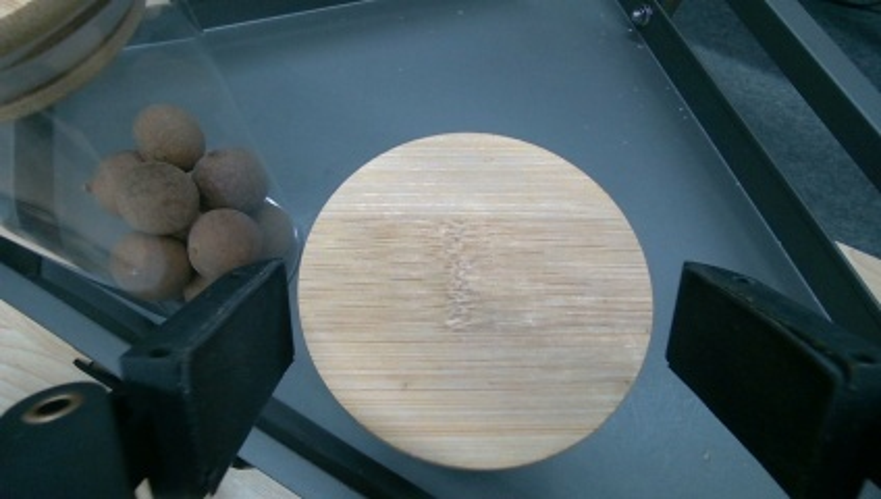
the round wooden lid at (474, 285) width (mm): 66
